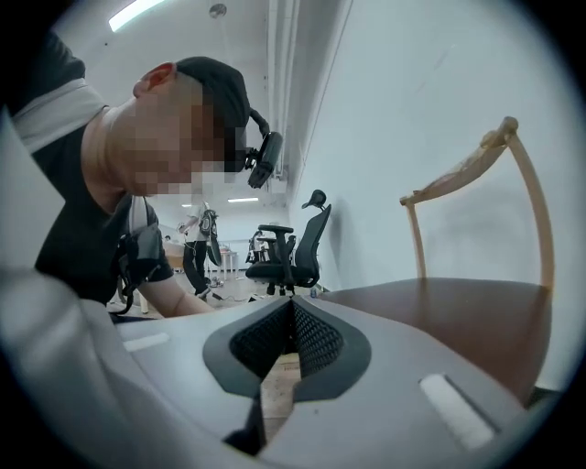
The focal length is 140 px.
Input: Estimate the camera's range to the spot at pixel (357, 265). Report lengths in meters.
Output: 0.951 meters
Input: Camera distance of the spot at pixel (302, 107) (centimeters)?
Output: 205.3 centimeters
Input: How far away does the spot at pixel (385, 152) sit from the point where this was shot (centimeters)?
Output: 58.1 centimeters
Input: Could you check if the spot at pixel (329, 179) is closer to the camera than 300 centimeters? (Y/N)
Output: Y
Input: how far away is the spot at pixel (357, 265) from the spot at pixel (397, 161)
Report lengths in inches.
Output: 28.4 inches
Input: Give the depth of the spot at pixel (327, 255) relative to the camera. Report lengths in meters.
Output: 1.631 meters
